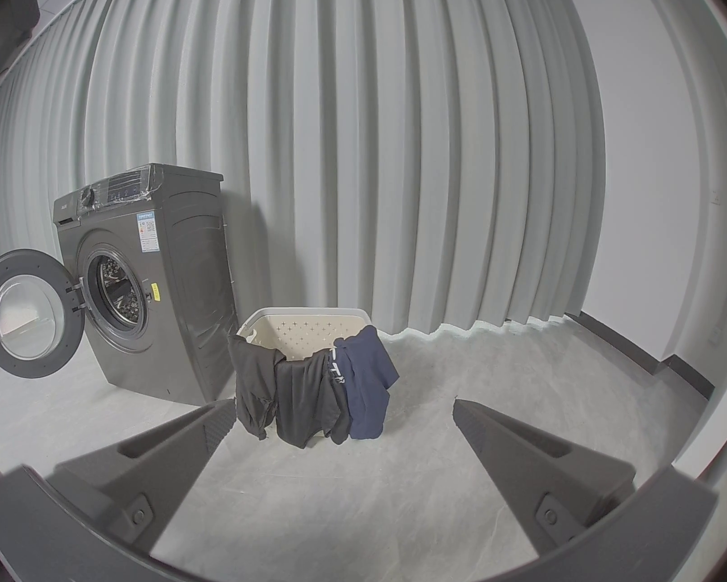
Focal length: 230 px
The camera sees the basket near (x=295, y=332) at a depth of 79.6 cm.
Going straight from the curtain near (x=357, y=120) to the spot at pixel (x=279, y=356) covers 96.7 cm.
The depth of the washer near (x=167, y=290) is 52.8 cm.
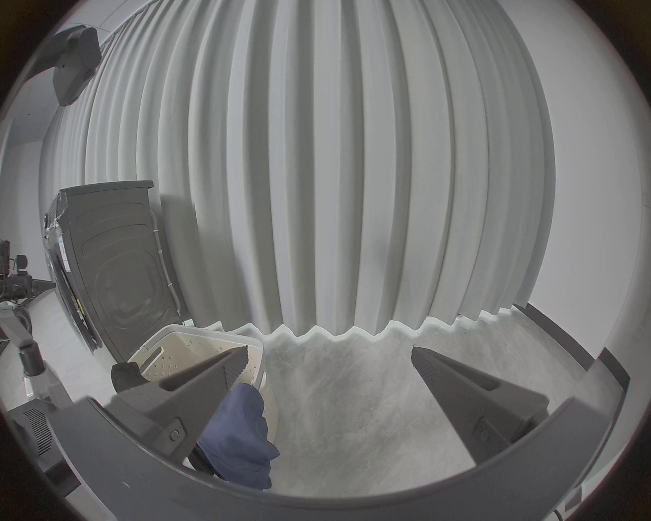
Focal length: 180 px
The camera sees the basket near (x=197, y=346) at a depth of 45.5 cm.
Going straight from the basket near (x=197, y=346) to the spot at pixel (x=286, y=341) covers 48.2 cm.
The depth of the spot at pixel (x=271, y=334) is 90.1 cm.
